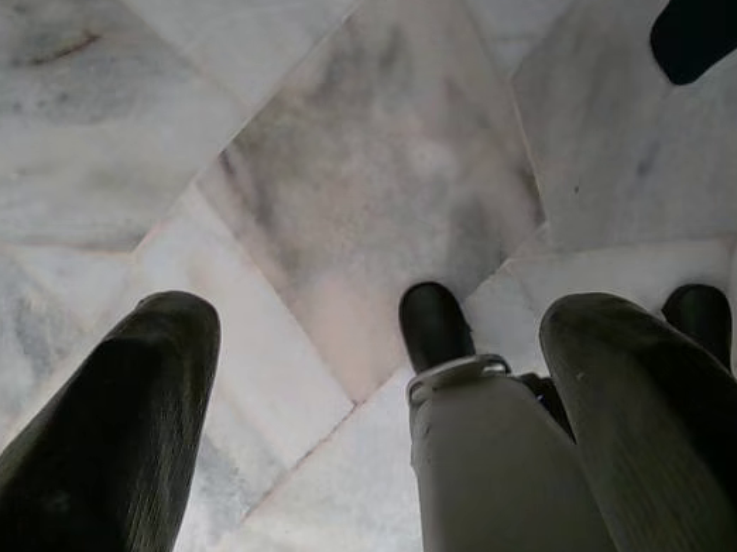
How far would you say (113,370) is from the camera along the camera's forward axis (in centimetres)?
7.2

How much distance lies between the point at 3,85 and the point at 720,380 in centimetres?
77.5

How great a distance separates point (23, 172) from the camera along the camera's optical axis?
65.6 cm

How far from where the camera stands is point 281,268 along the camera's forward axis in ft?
2.133

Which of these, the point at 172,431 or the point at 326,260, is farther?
the point at 326,260

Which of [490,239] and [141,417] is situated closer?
[141,417]

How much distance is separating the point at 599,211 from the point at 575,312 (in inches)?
22.95

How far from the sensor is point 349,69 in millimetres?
637

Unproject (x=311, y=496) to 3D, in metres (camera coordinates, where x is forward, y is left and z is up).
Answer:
(0.663, 0.067, -0.256)

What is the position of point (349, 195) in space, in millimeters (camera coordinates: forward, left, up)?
(643, 22, 89)

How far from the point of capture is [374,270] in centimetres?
64.5

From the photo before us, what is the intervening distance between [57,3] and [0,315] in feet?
1.216

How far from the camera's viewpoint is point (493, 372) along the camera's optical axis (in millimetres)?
342

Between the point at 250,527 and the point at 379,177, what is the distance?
1.427ft

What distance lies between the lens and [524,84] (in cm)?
63.2

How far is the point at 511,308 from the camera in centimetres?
64.2

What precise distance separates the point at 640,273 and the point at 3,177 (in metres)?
0.730

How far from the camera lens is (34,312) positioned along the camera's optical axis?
0.675 metres

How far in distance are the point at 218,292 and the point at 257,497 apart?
0.245m

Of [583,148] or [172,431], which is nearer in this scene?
[172,431]

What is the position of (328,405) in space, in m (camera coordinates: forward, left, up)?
(0.655, 0.046, -0.148)
